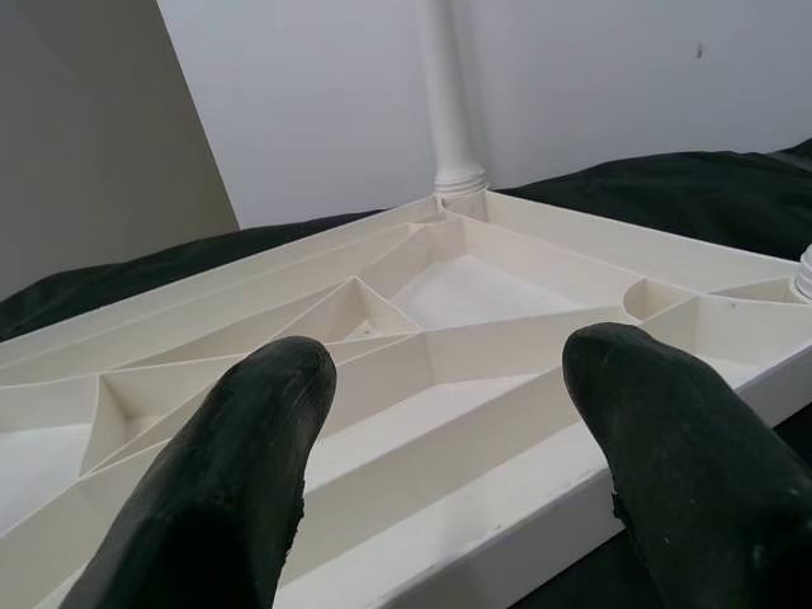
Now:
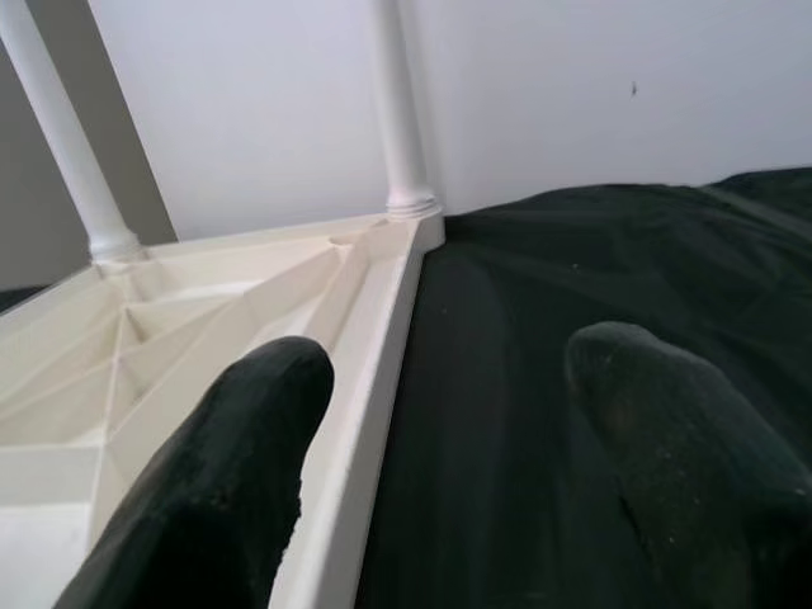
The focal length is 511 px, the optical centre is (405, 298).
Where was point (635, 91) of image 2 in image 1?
[699, 55]
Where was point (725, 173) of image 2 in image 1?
[798, 139]
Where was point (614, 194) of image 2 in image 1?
[676, 165]
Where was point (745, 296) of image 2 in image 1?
out of view
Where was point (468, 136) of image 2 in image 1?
[519, 108]
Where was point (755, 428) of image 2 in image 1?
on the gripper
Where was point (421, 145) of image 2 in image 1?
[470, 120]
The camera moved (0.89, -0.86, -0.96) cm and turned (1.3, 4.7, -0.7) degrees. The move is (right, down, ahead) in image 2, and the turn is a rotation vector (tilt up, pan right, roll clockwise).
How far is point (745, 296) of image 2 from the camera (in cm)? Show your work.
Match in image 1: out of view, so can't triangulate
Depth by eye ≈ 31.8 cm
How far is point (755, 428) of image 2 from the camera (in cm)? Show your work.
Match in image 1: it moves with the camera, so can't triangulate
Depth by eye ≈ 6.3 cm
